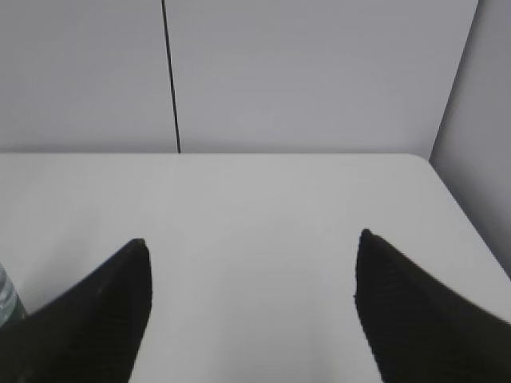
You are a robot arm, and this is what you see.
fingertips—the bottle distance? -> 224 millimeters
